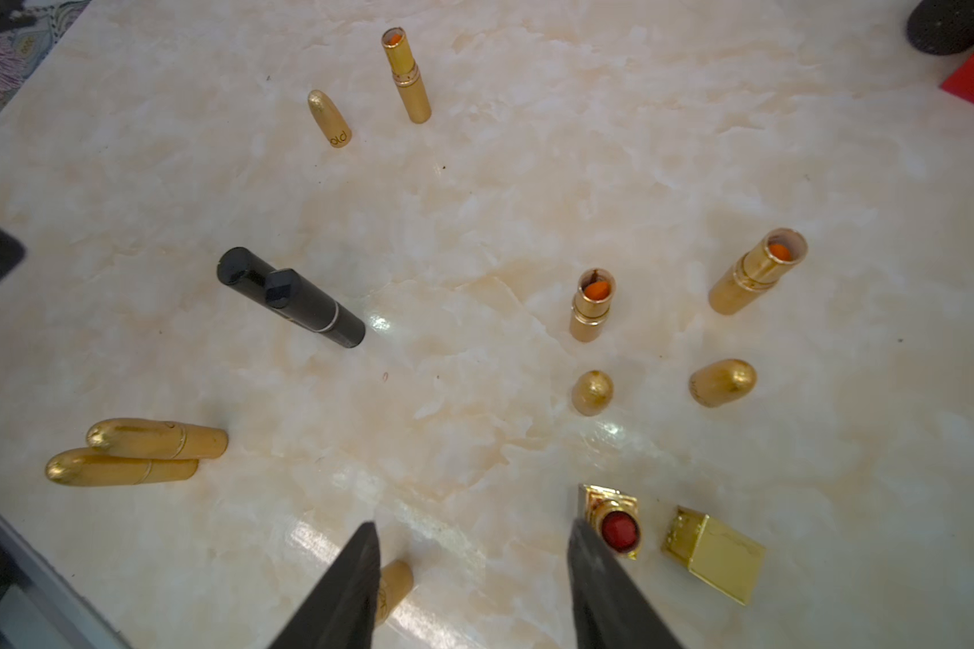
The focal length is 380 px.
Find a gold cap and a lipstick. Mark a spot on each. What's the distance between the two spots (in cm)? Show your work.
Gold cap: at (720, 553), depth ≈ 15.4 cm
Lipstick: at (297, 298), depth ≈ 18.9 cm
Gap in the image plane ≈ 21.0 cm
Depth gap = 18.9 - 15.4 = 3.5 cm
Distance = sqrt(gap in the image plane^2 + depth gap^2) = sqrt(21.0^2 + 3.5^2) = 21.3 cm
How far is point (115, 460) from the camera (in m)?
0.202
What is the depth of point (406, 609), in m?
0.202
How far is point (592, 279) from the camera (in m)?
0.181
